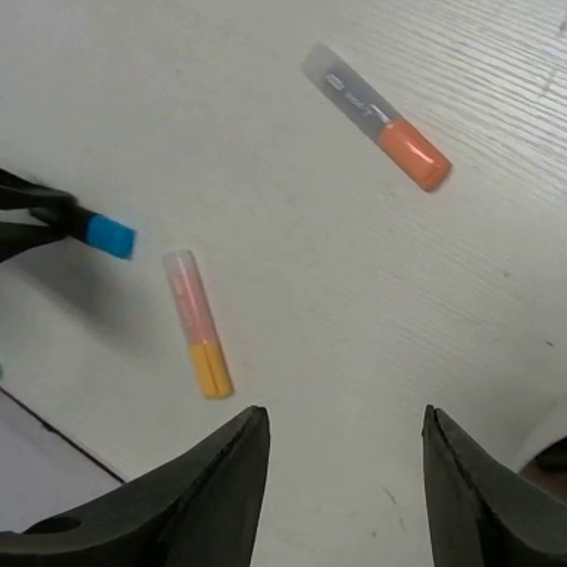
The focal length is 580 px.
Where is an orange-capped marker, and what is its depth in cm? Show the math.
Pixel: (337, 80)
Opposite edges: (362, 131), (388, 104)
Span in the image = sqrt((388 - 362)^2 + (131 - 104)^2) = 37 px
True span ≈ 2.3 cm
Distance = focal length * true span / span in the image = 580 * 2.3 / 37 = 36.1 cm
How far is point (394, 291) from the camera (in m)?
0.398
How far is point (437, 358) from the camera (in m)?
0.397
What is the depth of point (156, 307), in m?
0.473
